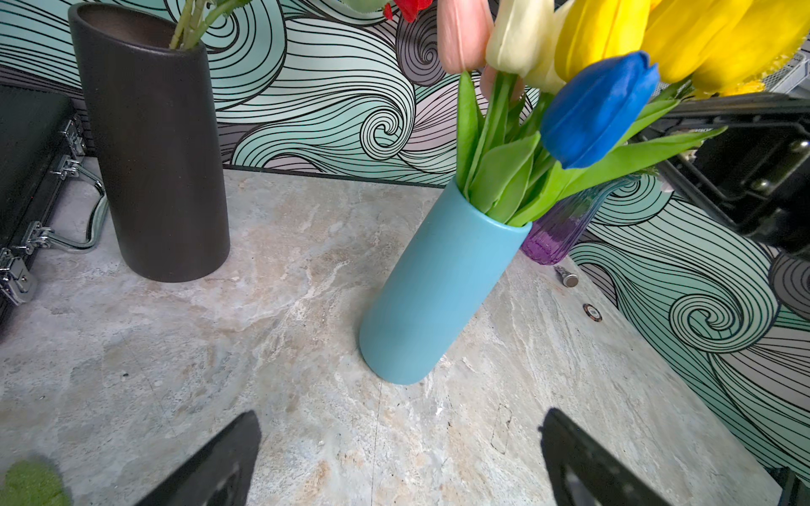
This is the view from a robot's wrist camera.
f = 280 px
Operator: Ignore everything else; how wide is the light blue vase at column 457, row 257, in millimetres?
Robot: 82 millimetres
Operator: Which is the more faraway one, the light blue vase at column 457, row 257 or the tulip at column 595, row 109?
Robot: the light blue vase
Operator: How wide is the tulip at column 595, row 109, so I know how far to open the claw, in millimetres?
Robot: 30 millimetres
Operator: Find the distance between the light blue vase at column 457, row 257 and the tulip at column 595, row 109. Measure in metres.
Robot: 0.124 metres
